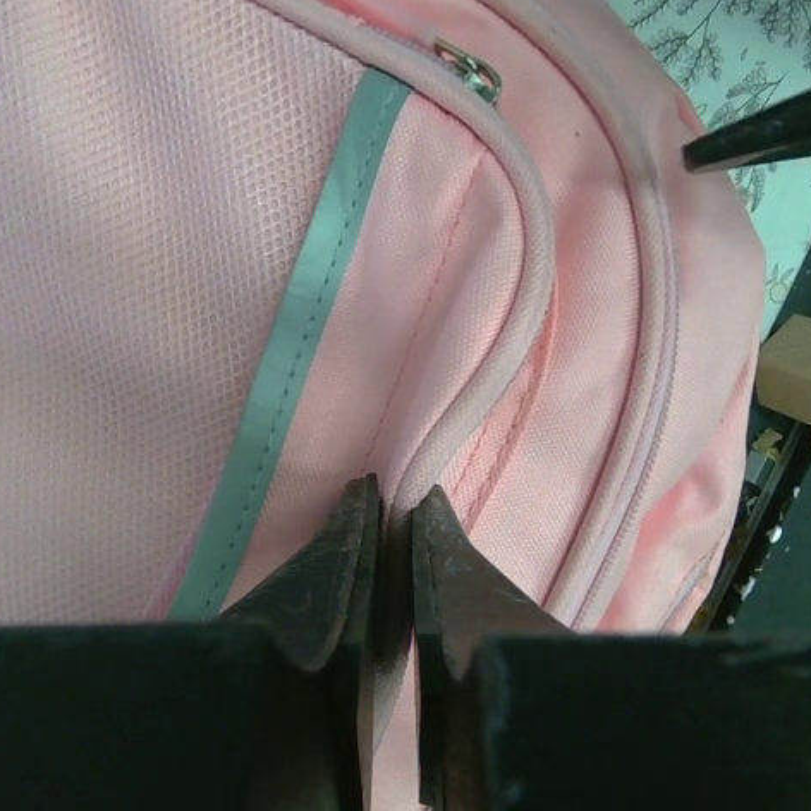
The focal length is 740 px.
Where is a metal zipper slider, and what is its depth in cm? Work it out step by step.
Position in the image: (473, 71)
Edges: (436, 40), (499, 93)
Apparent size = sqrt((499 - 436)^2 + (93 - 40)^2) = 82 px
Real size ≈ 1.6 cm
Distance = focal length * real size / apparent size = 740 * 1.6 / 82 = 14.4 cm
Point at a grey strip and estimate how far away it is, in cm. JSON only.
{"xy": [332, 234], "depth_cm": 14.2}
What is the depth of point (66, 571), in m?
0.156
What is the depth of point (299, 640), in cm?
7.2
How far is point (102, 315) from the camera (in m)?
0.149
